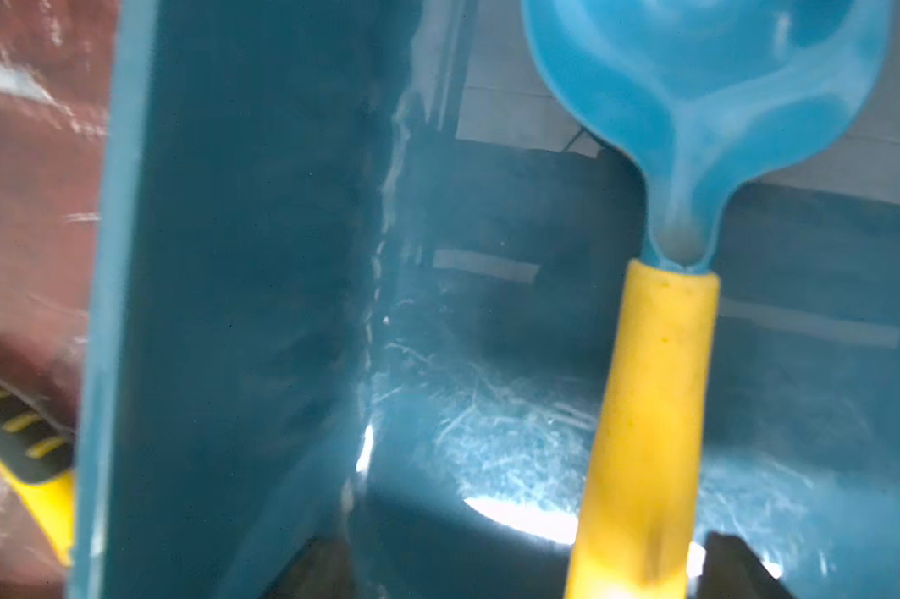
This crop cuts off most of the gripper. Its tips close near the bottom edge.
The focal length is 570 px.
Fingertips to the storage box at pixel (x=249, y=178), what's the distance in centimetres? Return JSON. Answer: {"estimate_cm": 7.6}
